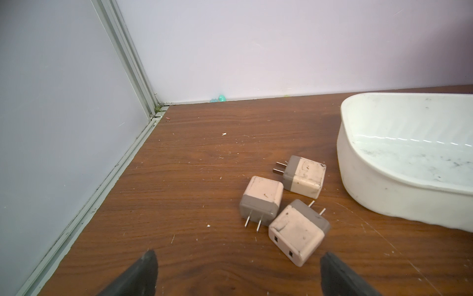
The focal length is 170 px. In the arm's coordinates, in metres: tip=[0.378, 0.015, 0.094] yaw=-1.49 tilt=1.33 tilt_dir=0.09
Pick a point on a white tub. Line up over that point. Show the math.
White tub: at (404, 142)
Where the gripper would land: (243, 290)
Offset right in the picture ~ 0.250 m
Offset up in the picture ~ 0.161 m
Picture right, in the arm's axes = (cos(yaw), sin(yaw)) = (cos(-1.49), sin(-1.49)) = (0.081, -0.997)
Picture up, in the arm's axes = (-sin(yaw), cos(yaw)) = (0.997, 0.081)
Move = offset right * picture right + offset up * picture up = 0.250 * (0.081, -0.997) + 0.161 * (0.997, 0.081) = (0.181, -0.236) m
New position = tip + move = (0.378, 0.015) + (0.181, -0.236) = (0.559, -0.221) m
Length of the move = sqrt(0.181**2 + (-0.236)**2) = 0.297 m
Lined up to begin with (within 0.02 m)? 0.297 >= 0.02, so no
